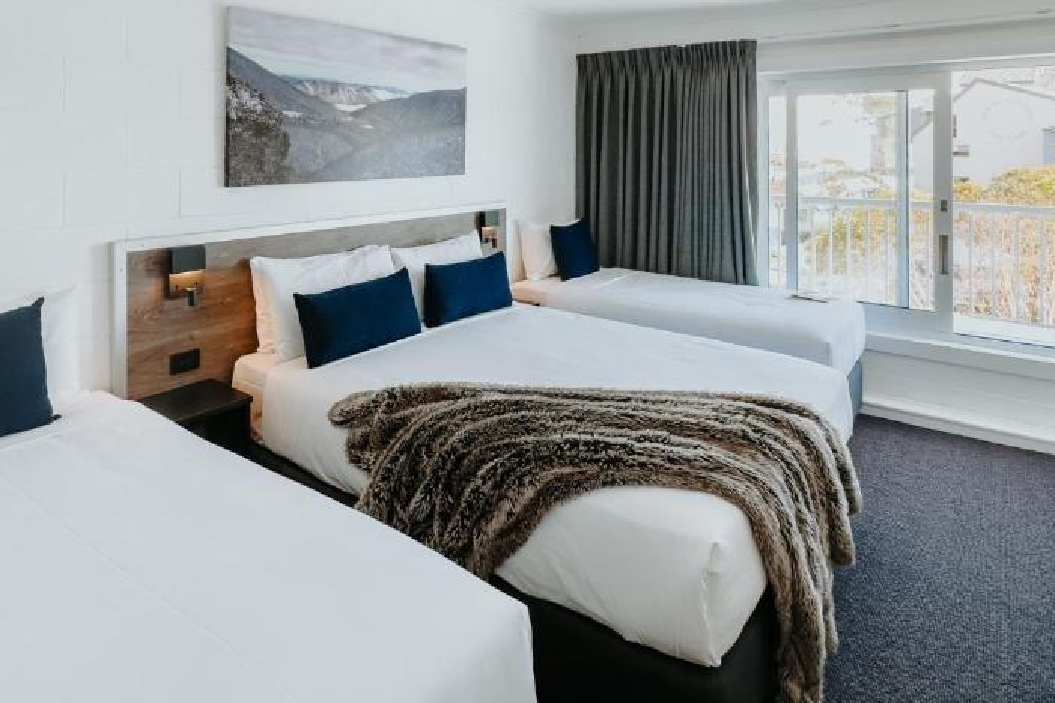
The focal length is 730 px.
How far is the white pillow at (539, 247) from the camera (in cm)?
477.3
